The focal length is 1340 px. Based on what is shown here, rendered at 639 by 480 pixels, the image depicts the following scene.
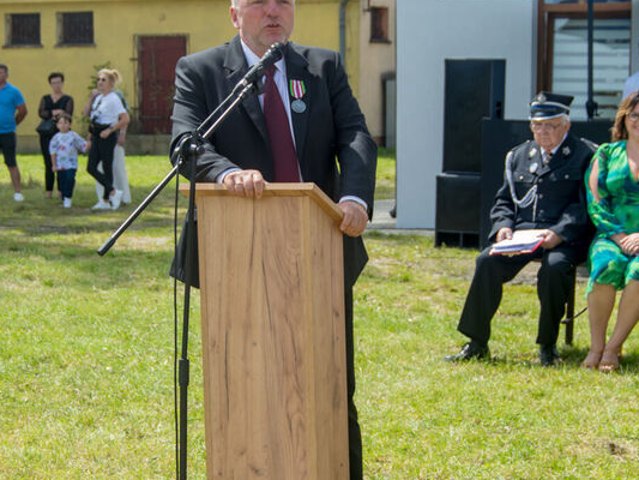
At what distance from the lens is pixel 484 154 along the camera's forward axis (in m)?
12.7

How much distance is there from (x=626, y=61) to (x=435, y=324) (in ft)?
21.5

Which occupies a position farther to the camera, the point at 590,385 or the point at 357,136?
the point at 590,385

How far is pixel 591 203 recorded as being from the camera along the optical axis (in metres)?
8.24

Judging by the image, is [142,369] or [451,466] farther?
[142,369]

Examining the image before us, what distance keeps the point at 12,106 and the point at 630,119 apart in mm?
11584

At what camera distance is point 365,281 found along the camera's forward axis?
36.7ft

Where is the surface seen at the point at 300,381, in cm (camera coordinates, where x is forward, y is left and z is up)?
(393, 6, -41)

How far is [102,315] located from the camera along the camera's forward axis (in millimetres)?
9446

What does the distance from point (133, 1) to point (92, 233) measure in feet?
61.8

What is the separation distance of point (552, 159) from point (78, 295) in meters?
3.97

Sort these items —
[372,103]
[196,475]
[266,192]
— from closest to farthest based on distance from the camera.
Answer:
[266,192] < [196,475] < [372,103]

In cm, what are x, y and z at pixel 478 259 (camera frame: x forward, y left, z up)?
(826, -97, -12)

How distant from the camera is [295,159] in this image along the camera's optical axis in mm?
4255

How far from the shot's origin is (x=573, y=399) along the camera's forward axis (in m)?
7.00

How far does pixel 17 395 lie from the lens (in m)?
7.03

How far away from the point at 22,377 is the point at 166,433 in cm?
153

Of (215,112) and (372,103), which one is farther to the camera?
(372,103)

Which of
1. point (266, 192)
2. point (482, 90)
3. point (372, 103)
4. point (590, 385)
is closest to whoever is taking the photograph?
point (266, 192)

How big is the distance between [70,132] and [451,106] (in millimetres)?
5434

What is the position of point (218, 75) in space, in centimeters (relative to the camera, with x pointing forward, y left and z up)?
(426, 32, 53)

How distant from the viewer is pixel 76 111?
32574mm

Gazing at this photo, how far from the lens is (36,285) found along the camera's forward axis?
11.0 meters
